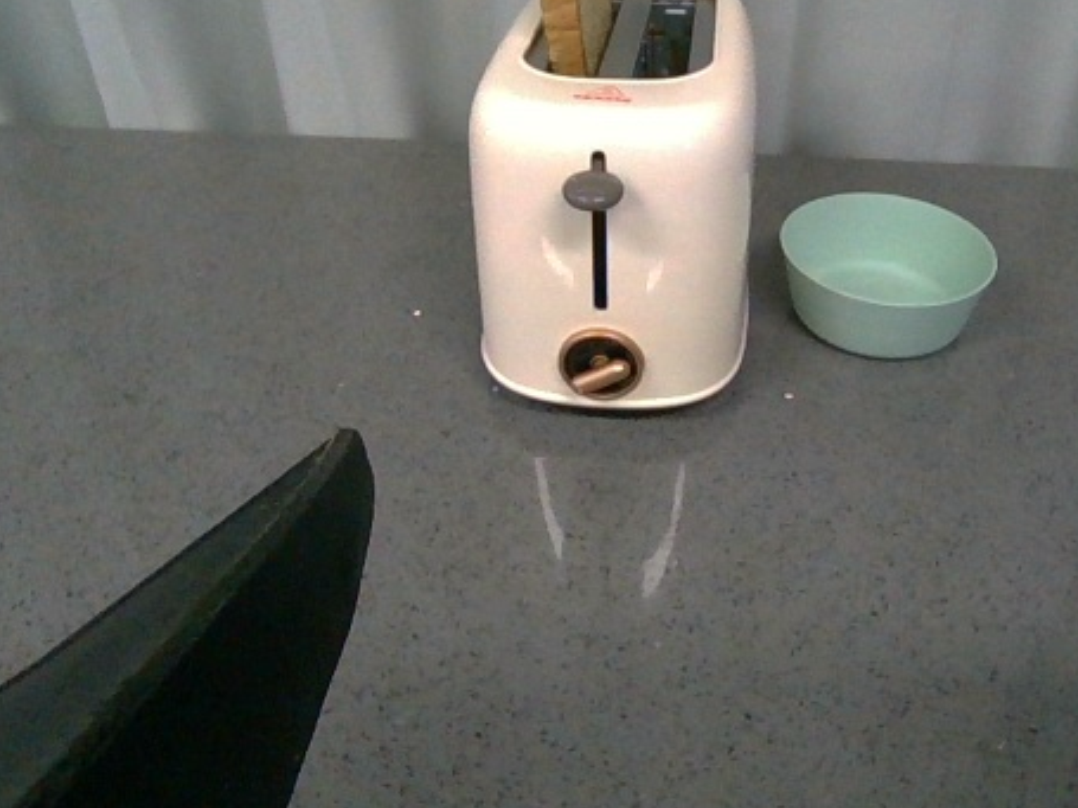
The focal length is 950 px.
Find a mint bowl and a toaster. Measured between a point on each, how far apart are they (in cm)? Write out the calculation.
Mint bowl: pixel (889, 271), depth ≈ 58.4 cm
Toaster: pixel (612, 176), depth ≈ 37.8 cm
Gap in the image plane ≈ 16.6 cm
Depth gap = 58.4 - 37.8 = 20.6 cm
Distance = sqrt(gap in the image plane^2 + depth gap^2) = sqrt(16.6^2 + 20.6^2) = 26.5 cm
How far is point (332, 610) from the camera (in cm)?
9.1
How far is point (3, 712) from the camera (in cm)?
6.2
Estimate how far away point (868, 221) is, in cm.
58.8
